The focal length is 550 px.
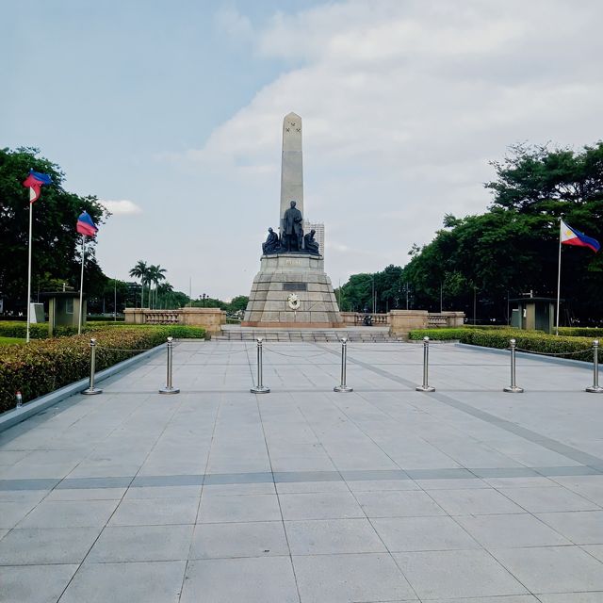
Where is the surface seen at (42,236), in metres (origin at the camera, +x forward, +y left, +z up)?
(31.78, 14.95, 3.79)

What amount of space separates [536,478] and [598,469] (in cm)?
86

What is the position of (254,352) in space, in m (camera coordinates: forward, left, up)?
(19.55, 1.66, -1.83)

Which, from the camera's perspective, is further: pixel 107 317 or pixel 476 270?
pixel 107 317

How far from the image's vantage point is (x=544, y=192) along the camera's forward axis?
1515 inches

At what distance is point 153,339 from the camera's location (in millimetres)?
19516

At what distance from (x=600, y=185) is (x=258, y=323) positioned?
79.0 ft

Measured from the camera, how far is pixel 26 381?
28.4 ft

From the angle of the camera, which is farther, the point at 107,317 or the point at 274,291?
the point at 107,317

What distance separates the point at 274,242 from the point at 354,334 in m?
8.12

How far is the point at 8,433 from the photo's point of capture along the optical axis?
7.11 metres

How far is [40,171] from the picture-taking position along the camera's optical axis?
3094 centimetres

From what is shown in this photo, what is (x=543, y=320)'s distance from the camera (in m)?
21.6

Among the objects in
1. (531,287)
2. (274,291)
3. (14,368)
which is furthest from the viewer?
(531,287)

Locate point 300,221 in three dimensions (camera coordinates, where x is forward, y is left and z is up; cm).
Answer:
(3278, 8, 475)

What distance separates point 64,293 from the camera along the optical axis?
19.5m

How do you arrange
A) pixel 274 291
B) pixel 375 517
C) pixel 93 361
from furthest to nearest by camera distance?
pixel 274 291, pixel 93 361, pixel 375 517

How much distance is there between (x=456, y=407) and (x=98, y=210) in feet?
104

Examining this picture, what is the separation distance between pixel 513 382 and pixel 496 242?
78.0 feet

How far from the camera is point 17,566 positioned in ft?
11.5

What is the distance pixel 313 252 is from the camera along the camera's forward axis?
33.4 meters

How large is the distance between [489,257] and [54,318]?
81.1 ft

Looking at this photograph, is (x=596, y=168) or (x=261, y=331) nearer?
(x=261, y=331)
